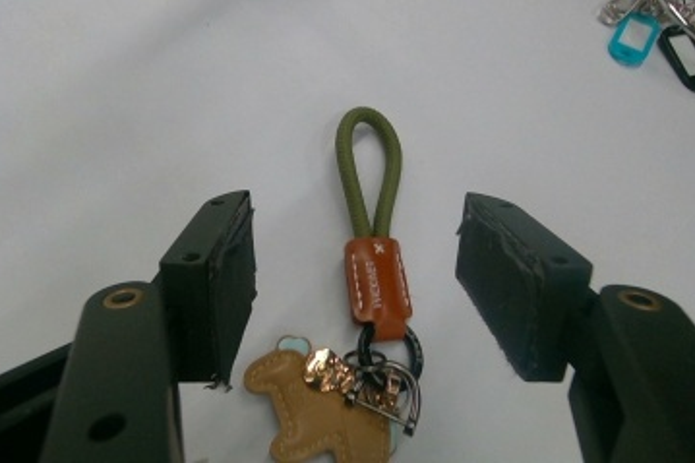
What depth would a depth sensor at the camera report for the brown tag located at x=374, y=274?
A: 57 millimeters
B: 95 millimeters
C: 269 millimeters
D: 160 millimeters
D
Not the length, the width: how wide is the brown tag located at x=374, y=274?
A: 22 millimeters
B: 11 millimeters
A
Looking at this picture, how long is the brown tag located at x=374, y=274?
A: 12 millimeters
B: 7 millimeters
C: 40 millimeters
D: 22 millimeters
C
